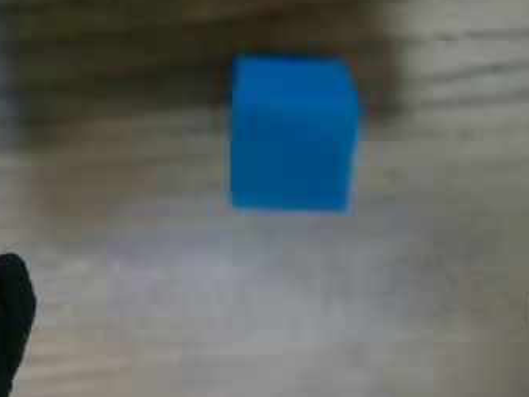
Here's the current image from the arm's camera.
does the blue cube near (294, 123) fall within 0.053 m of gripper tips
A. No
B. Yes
B. Yes
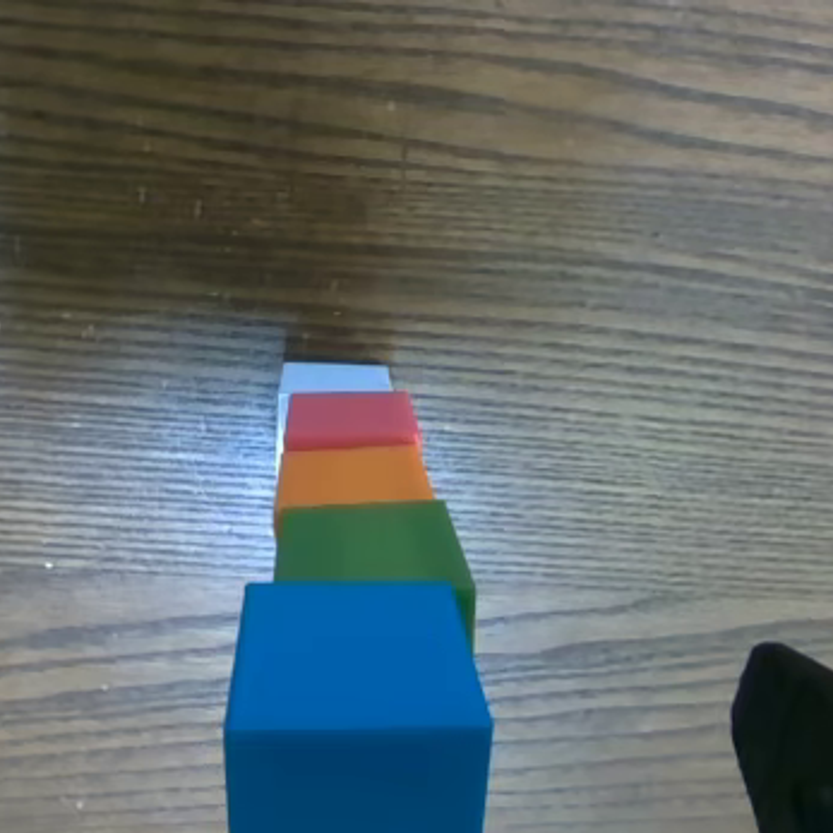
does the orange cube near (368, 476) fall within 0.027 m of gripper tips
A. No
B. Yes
A. No
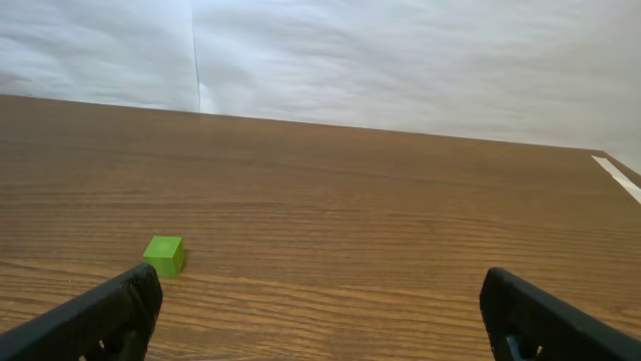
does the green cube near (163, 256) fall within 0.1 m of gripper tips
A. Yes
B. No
B. No
